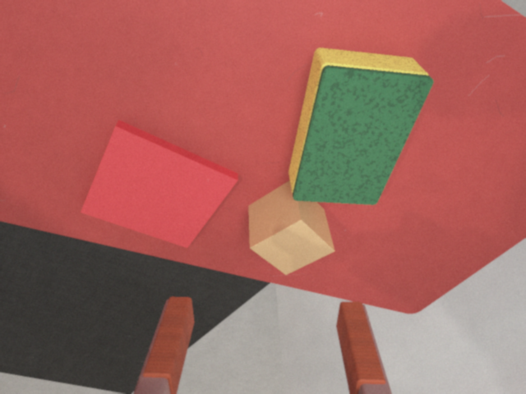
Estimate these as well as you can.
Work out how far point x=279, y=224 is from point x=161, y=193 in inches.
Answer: ~3.8 inches
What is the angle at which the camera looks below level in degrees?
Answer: ~47 deg
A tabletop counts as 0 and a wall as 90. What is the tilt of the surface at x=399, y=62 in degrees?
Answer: ~90 deg
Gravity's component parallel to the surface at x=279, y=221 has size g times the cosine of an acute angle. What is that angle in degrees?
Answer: ~0 deg
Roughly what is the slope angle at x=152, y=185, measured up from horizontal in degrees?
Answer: ~0 deg
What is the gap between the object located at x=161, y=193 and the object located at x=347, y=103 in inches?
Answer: ~1.6 inches
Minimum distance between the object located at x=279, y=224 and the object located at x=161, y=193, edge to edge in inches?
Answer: ~1.0 inches
